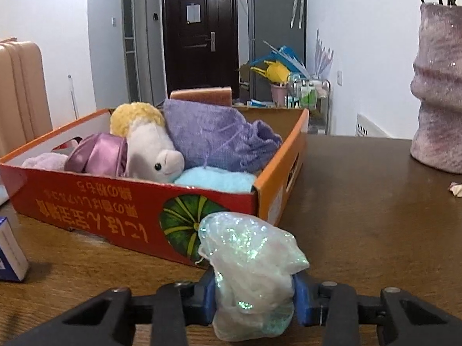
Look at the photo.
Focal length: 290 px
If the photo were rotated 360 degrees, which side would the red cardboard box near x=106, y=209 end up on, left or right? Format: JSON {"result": "left"}
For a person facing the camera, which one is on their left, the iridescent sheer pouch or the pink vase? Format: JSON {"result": "the pink vase"}
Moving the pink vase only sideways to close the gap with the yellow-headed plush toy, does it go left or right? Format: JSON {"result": "left"}
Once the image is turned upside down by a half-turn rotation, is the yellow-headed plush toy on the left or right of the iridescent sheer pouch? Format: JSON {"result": "right"}
